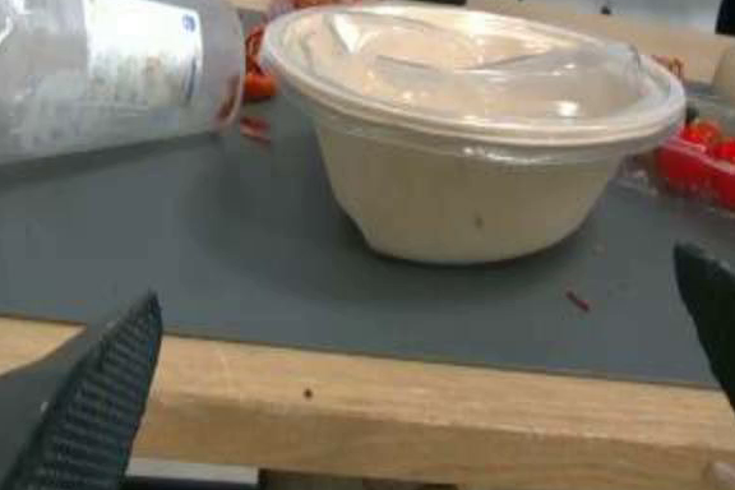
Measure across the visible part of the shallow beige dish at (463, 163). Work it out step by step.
Physical size ≈ 13.2 cm
Endpoints: (453, 263), (480, 13)
Apparent size = √((480 - 453)² + (263 - 13)²) = 251 px
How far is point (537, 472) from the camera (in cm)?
22.7
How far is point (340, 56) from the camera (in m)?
0.272
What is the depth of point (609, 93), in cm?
30.9
